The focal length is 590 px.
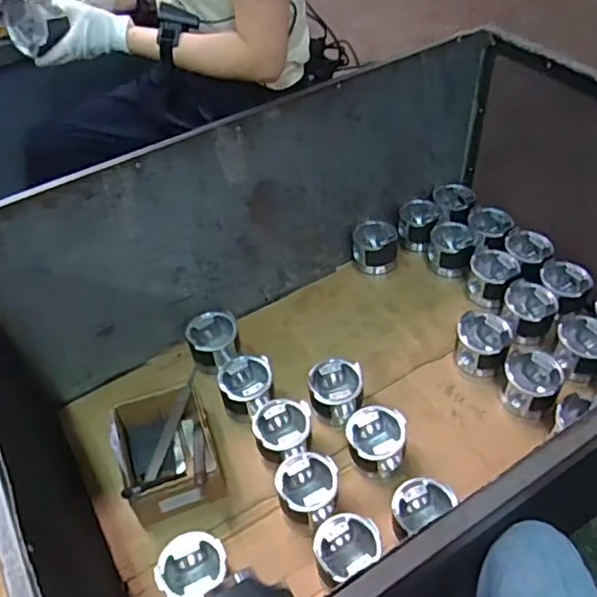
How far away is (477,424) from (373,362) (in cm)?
22.4

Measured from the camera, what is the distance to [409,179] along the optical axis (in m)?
1.309

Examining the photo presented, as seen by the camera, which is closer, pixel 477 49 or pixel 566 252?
pixel 477 49

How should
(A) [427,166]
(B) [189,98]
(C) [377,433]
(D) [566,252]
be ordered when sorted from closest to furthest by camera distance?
(C) [377,433] < (B) [189,98] < (A) [427,166] < (D) [566,252]

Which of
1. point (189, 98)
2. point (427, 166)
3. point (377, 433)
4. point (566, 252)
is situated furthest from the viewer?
point (566, 252)

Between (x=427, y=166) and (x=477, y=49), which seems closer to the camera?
(x=477, y=49)

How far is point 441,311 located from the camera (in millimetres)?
1218

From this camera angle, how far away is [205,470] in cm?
94.8

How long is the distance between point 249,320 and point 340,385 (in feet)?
1.033

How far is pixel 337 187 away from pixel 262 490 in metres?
0.602

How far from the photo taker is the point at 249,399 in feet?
3.437

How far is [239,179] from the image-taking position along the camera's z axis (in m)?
1.046

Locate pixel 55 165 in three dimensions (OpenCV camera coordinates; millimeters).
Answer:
(-540, -295, 1304)

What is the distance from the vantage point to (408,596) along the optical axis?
3.122ft

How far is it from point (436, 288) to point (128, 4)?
0.834 meters

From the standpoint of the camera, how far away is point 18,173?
4.240 ft

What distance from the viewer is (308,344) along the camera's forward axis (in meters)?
1.181

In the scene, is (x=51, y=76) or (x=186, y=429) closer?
(x=186, y=429)

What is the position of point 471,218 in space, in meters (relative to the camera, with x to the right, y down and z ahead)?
(0.378, -0.175, 1.284)

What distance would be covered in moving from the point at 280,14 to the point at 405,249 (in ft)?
1.923

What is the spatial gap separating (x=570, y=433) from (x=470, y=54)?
86.3 centimetres

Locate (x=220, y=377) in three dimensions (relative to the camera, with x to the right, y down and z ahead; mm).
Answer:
(-143, 145, 1080)

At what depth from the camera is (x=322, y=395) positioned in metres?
1.048
